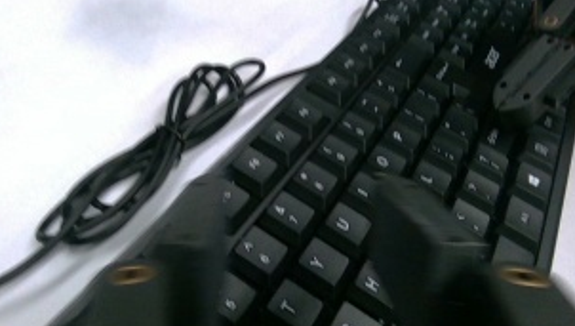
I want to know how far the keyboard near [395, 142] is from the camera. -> Estimated at 18.3 centimeters.
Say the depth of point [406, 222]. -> Depth: 8.4 centimeters.
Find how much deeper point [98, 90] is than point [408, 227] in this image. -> 12.0 centimeters behind.
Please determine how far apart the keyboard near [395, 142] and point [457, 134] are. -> About 3.4 centimeters.
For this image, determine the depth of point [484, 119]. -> It's 21.2 centimeters away.
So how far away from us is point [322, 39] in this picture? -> Point [322, 39] sits about 25.8 centimeters away.
